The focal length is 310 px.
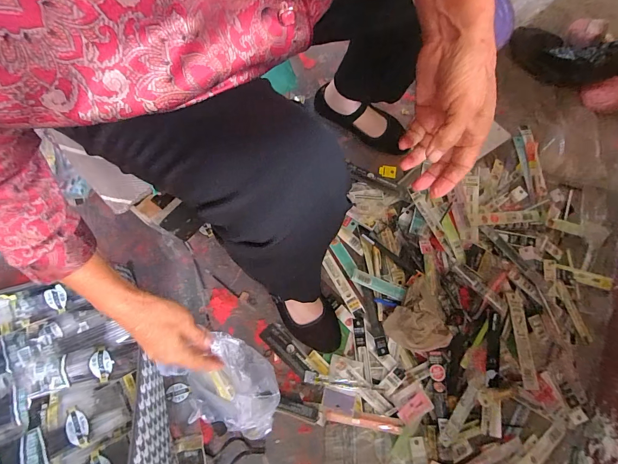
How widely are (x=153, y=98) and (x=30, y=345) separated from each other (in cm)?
53.5

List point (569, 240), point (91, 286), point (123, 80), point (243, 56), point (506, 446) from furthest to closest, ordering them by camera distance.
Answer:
point (569, 240), point (506, 446), point (91, 286), point (243, 56), point (123, 80)

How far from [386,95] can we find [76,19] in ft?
1.777

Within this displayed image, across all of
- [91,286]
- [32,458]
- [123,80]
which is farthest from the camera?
[32,458]

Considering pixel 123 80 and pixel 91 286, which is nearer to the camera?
pixel 123 80

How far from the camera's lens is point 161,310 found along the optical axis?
1.119 ft

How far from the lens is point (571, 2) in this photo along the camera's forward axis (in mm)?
831

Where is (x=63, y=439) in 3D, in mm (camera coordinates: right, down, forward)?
(-368, 310, 463)

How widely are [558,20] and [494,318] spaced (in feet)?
2.707

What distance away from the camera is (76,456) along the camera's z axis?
46.0 cm

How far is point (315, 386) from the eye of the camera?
58.1 cm

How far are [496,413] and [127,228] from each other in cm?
80.5

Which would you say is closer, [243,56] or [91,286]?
[243,56]

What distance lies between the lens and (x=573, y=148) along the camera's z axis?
745 millimetres

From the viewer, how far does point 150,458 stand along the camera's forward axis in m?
0.432

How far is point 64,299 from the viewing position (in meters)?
0.514

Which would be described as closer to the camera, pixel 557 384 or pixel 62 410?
pixel 62 410

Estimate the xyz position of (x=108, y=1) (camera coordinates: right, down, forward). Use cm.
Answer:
(-9.0, -10.3, 13.8)

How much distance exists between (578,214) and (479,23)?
69.1cm

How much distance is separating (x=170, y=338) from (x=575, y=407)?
0.778m

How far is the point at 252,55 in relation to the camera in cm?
20.1

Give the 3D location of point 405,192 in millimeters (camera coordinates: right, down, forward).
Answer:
(206, -85, 664)

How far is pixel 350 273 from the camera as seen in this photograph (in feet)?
2.073
